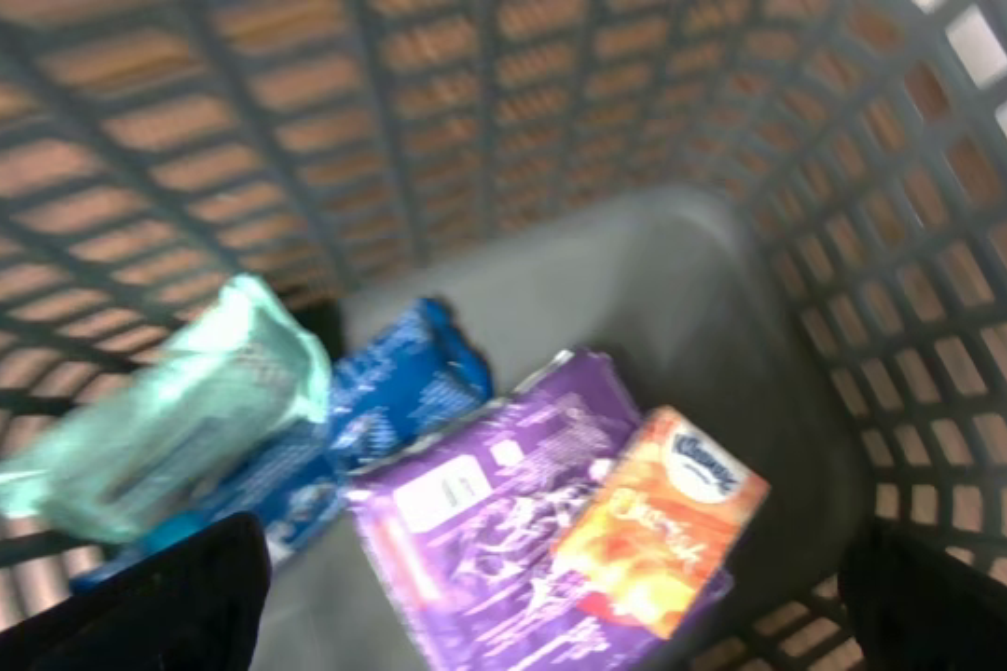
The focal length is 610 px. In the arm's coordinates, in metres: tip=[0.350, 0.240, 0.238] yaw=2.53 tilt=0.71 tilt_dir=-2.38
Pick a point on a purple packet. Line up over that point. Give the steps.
Purple packet: at (465, 509)
Spot straight below the gripper: (483, 506)
Offset right in the picture ≈ -0.007 m
Offset up in the picture ≈ -0.002 m
Picture right, in the arm's axes = (cos(yaw), sin(yaw)) = (cos(2.53), sin(2.53)) = (-0.819, 0.574)
Picture up, in the arm's axes = (-sin(yaw), cos(yaw)) = (-0.574, -0.819)
Move = offset right × picture right + offset up × picture up = -0.007 × (-0.819, 0.574) + (-0.002) × (-0.574, -0.819) = (0.007, -0.002) m
New position = tip + move = (0.350, 0.240) + (0.007, -0.002) = (0.357, 0.238) m
Length of the move = √(0.007² + (-0.002)²) = 0.007 m
Already lined up (within 0.02 m)? 0.007 < 0.02, so yes
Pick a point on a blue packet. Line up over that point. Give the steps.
Blue packet: at (411, 383)
Spot straight below the gripper: (483, 506)
Offset right in the picture ≈ -0.034 m
Offset up in the picture ≈ 0.054 m
Picture right, in the arm's axes = (cos(yaw), sin(yaw)) = (cos(2.53), sin(2.53)) = (-0.819, 0.574)
Picture up, in the arm's axes = (-sin(yaw), cos(yaw)) = (-0.574, -0.819)
Move = offset right × picture right + offset up × picture up = -0.034 × (-0.819, 0.574) + 0.054 × (-0.574, -0.819) = (-0.003, -0.064) m
New position = tip + move = (0.350, 0.240) + (-0.003, -0.064) = (0.347, 0.176) m
Length of the move = √((-0.003)² + (-0.064)²) = 0.064 m
Already lined up (within 0.02 m)? 0.064 ≥ 0.02, so no
